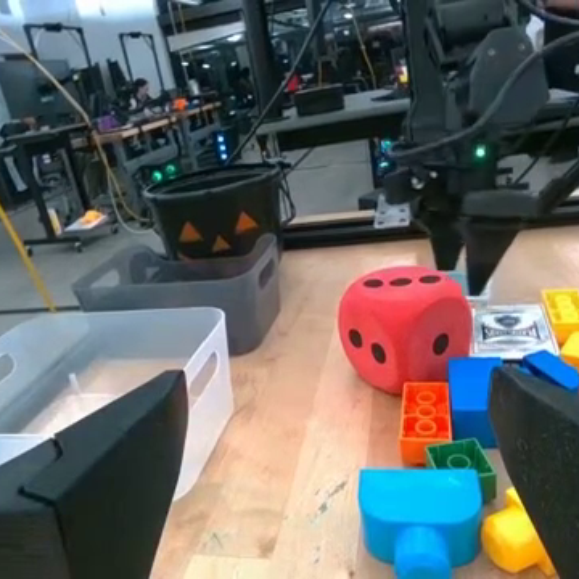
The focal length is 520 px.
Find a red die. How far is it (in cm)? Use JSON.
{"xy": [404, 311], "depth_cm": 36.7}
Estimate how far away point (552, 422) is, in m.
0.084
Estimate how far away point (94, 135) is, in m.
3.930
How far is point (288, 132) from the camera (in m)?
1.160
